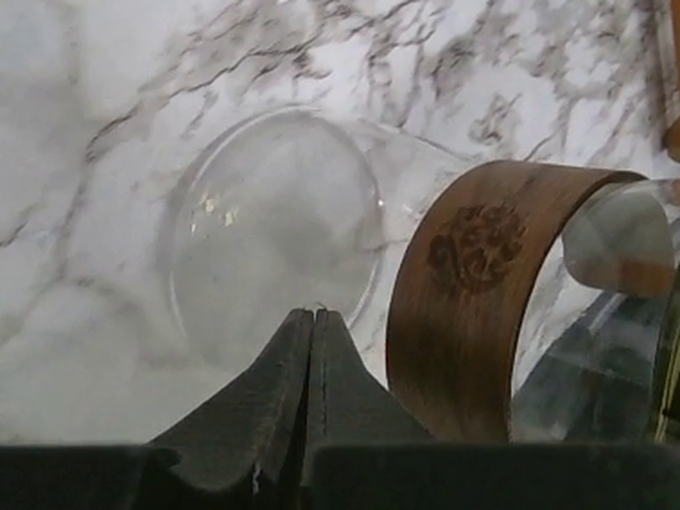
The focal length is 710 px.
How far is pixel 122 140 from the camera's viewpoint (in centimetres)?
17.9

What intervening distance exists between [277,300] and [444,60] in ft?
0.356

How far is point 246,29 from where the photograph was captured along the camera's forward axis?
7.75 inches

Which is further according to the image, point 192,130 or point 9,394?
point 192,130

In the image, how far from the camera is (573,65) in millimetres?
316

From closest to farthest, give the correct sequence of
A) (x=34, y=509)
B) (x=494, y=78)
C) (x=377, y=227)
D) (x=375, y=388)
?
1. (x=34, y=509)
2. (x=375, y=388)
3. (x=377, y=227)
4. (x=494, y=78)

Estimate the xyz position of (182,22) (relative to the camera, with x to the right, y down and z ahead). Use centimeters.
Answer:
(-4.1, -6.1, 18.3)

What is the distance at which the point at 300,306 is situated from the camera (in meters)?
0.230

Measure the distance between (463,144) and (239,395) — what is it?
7.69 inches

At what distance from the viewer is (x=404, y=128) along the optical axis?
0.814 feet

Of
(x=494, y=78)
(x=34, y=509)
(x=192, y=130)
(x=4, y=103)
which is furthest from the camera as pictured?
(x=494, y=78)

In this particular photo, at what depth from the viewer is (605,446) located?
3.4cm

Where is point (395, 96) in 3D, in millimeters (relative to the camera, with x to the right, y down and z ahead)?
(19, -55, 242)

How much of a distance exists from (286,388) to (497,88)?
0.698 feet

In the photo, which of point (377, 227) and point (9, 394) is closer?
point (9, 394)

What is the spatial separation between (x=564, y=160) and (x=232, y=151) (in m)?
0.185

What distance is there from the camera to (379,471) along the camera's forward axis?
0.033 m

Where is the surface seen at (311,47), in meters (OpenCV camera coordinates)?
(-0.009, -0.063, 0.214)

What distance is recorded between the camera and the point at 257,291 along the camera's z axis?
21.7cm

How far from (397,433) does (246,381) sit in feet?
0.093

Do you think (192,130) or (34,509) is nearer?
(34,509)

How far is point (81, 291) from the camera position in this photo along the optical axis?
7.04 inches

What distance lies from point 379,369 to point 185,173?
11.0cm
